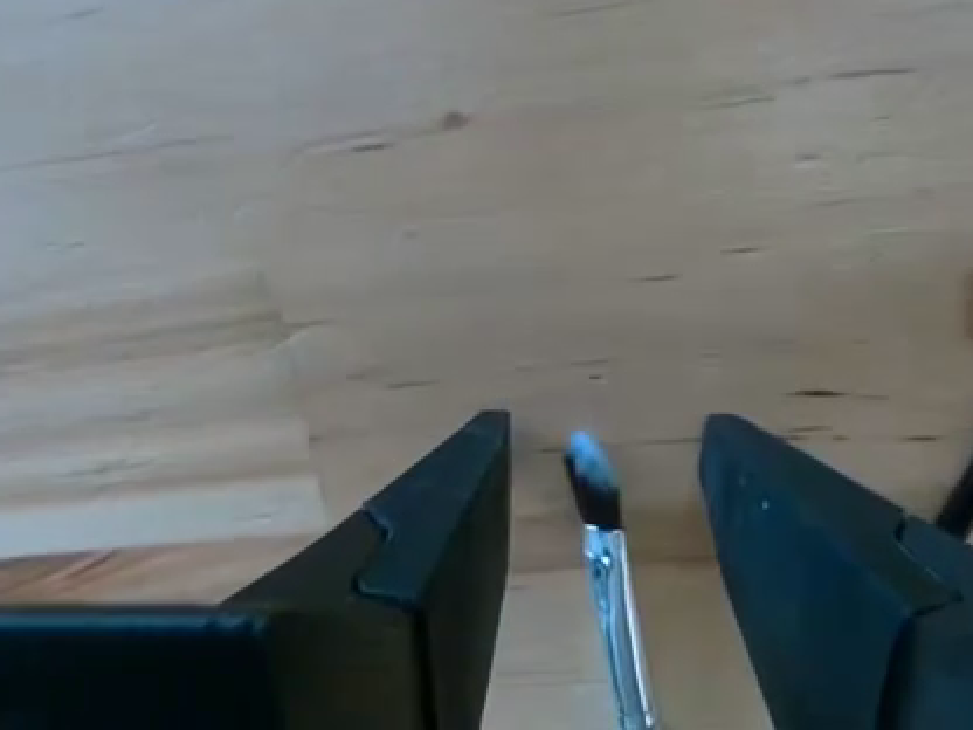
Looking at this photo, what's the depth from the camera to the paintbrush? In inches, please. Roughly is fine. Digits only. 4
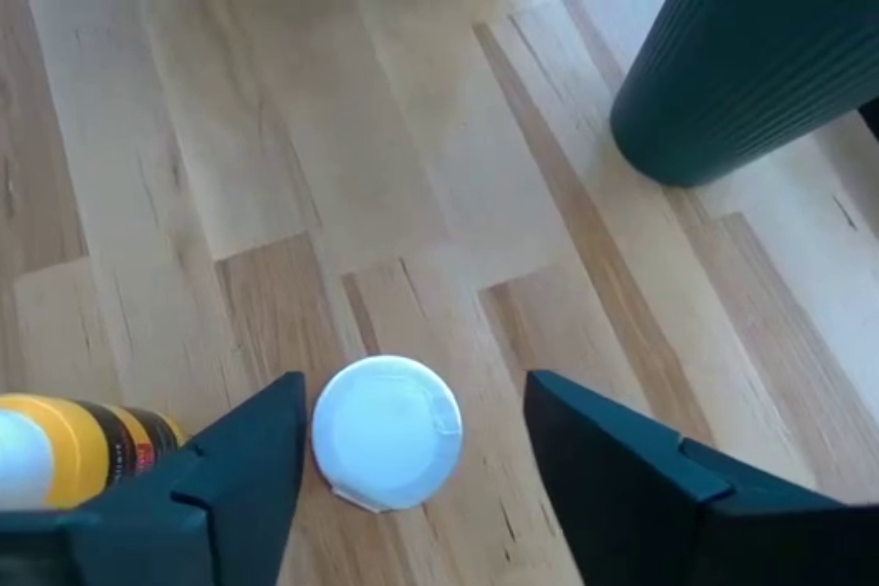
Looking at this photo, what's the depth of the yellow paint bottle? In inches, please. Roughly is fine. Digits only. 5
